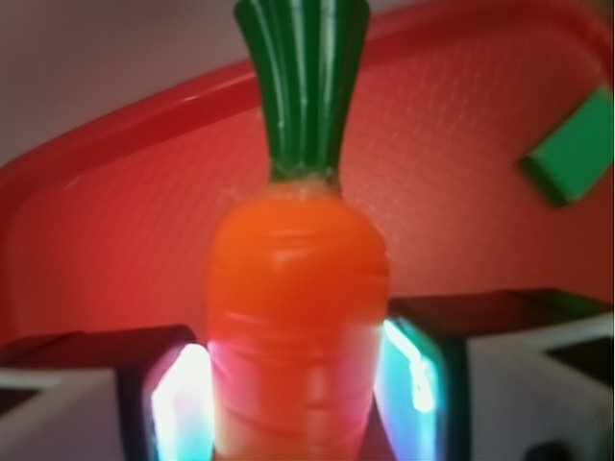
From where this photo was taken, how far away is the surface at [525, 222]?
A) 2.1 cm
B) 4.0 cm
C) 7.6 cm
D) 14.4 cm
D)
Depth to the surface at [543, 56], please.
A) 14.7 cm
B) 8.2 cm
A)
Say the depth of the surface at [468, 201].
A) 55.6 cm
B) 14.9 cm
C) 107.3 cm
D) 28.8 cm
B)
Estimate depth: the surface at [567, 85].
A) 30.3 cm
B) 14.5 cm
B)
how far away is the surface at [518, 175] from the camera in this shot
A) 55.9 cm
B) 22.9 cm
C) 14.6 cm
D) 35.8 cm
C)
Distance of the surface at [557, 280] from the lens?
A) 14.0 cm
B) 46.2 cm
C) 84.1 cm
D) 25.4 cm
A)
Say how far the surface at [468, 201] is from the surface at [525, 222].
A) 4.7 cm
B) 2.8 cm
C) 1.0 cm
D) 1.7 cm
B)
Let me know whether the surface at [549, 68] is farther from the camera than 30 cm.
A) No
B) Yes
A)
